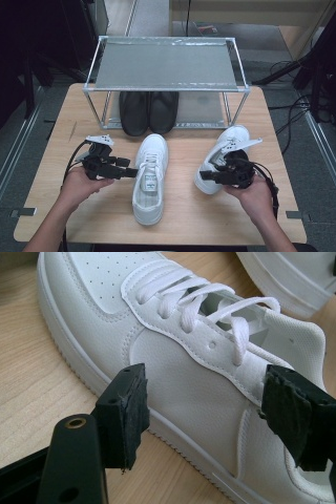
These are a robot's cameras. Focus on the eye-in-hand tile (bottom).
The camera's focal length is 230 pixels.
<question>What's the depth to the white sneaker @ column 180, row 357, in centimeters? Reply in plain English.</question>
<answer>The white sneaker @ column 180, row 357 sits 12.8 cm from the camera.</answer>
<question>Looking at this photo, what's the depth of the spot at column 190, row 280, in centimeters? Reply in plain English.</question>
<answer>From where the picture was taken, the spot at column 190, row 280 is about 14.4 cm away.</answer>
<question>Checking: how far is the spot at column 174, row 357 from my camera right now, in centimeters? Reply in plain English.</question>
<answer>Along the camera's viewing axis, the spot at column 174, row 357 is 12.9 cm out.</answer>
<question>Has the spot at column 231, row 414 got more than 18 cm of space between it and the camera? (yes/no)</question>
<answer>no</answer>
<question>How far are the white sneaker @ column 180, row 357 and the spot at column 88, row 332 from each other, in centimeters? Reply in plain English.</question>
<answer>Measured in 3D, the distance from the white sneaker @ column 180, row 357 to the spot at column 88, row 332 is 6.0 cm.</answer>
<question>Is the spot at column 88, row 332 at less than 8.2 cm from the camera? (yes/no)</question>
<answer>no</answer>
